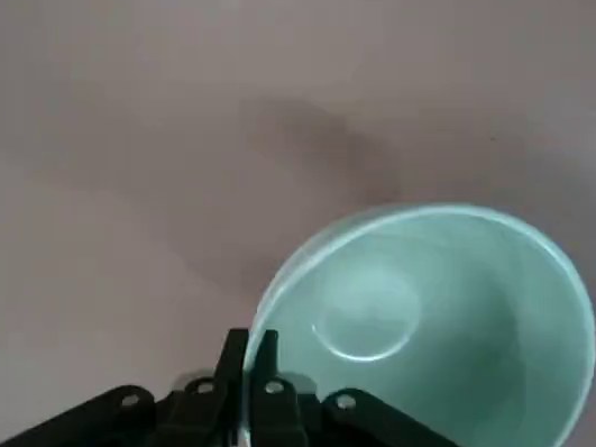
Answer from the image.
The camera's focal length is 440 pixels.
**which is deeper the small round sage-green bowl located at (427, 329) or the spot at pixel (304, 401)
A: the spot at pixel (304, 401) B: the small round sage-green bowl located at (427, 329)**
B

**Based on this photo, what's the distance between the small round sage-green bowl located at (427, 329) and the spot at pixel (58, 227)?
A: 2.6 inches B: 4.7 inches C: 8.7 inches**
C

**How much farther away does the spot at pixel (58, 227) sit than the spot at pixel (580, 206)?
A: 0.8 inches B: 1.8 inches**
B

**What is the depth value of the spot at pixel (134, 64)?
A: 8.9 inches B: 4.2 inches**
A

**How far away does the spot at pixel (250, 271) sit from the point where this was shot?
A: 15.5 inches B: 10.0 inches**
B

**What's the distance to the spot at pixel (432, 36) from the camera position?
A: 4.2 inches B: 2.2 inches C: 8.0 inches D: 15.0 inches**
C

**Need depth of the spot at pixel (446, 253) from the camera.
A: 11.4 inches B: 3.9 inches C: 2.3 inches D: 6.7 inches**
D

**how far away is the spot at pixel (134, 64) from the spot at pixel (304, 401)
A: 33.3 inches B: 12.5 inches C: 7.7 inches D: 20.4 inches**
C

